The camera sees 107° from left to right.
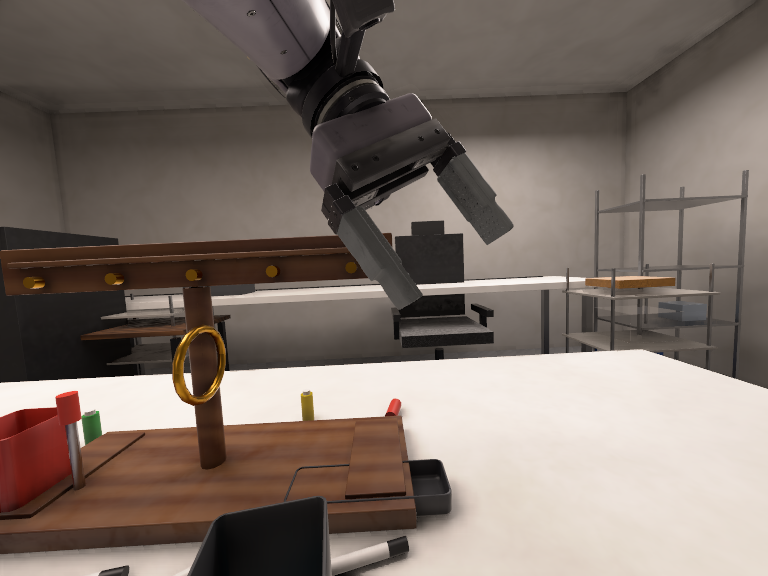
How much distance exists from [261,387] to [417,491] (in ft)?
1.841

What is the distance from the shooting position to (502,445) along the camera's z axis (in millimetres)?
505

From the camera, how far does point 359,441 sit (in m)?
0.480

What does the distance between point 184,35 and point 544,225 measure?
3772mm

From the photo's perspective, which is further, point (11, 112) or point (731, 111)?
point (11, 112)

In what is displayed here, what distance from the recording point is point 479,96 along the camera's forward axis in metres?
3.164

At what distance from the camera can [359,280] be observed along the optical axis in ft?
10.879

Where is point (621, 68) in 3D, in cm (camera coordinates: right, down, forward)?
(233.8, -216.1, 280.1)

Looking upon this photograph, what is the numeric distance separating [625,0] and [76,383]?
12.437ft

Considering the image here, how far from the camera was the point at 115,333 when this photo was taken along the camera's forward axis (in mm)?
1694

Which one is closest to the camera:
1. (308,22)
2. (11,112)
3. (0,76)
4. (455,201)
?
(308,22)

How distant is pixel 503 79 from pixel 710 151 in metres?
1.901

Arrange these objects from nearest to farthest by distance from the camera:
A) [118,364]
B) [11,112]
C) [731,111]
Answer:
[118,364]
[731,111]
[11,112]

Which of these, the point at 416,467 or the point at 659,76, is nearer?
the point at 416,467

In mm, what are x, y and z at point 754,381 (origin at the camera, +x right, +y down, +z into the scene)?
(2896, 731, 2224)

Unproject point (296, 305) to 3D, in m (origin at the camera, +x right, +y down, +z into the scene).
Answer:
(-1.022, 0.204, 3.324)

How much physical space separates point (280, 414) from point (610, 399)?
2.470 ft

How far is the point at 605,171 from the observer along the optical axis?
3.273 meters

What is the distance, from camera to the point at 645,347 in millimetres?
1706

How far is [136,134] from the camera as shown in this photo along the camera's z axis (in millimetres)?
3143

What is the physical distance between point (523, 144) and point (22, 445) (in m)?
3.973

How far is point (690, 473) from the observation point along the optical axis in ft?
1.382

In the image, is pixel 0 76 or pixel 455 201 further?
pixel 0 76
